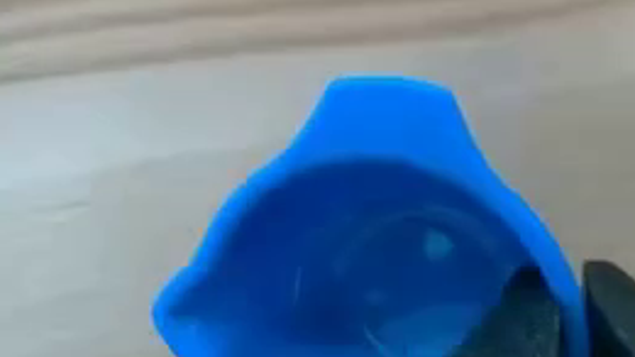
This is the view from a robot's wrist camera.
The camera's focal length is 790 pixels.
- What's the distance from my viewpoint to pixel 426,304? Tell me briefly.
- From the viewpoint of this photo, pixel 426,304 is 4.7 inches away.
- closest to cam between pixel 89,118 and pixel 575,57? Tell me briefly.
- Between pixel 89,118 and pixel 575,57, the one closer to the camera is pixel 575,57.
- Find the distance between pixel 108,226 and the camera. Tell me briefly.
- The z-distance from the camera to pixel 108,226 is 5.8 inches.
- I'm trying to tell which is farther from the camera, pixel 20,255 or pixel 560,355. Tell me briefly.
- Between pixel 20,255 and pixel 560,355, the greater distance from the camera belongs to pixel 20,255.
